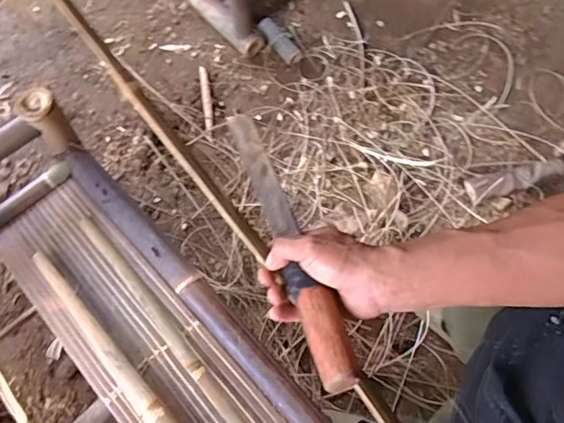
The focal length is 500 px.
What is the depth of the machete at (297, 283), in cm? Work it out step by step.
Edge pixels: (242, 114), (349, 390)
True size ≈ 29.7 cm
Apparent size = sqrt((349 - 242)^2 + (390 - 114)^2) = 296 px
Distance from the camera = focal length * true size / apparent size = 500 * 29.7 / 296 = 50.2 cm
